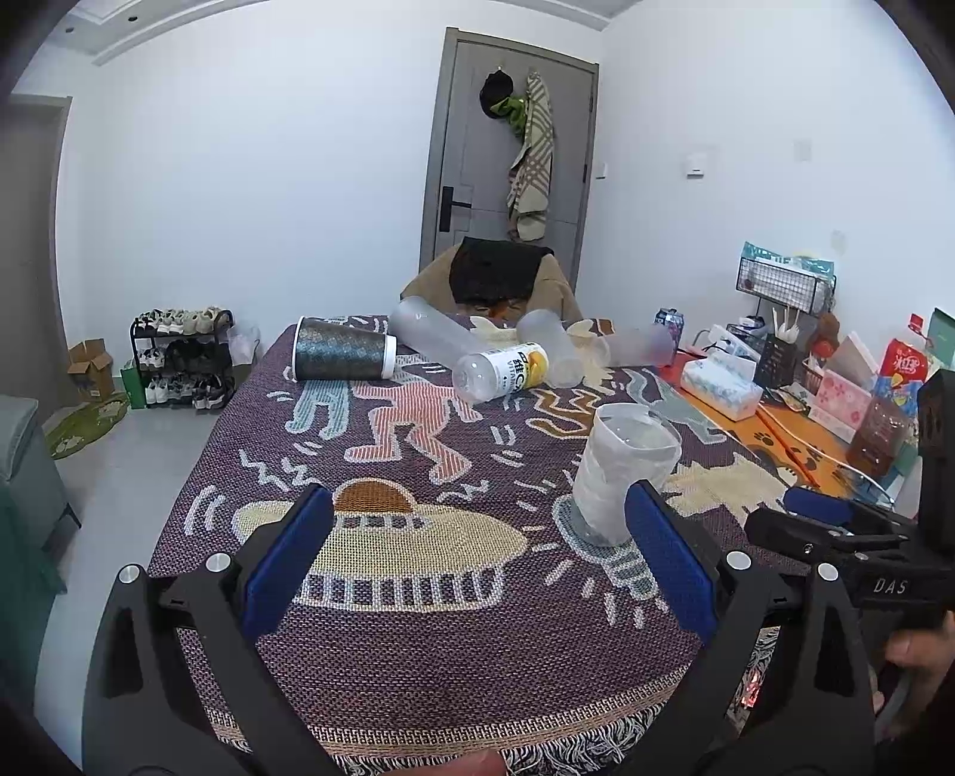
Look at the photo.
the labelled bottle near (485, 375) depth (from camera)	17.5 in.
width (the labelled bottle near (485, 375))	2.2 in.
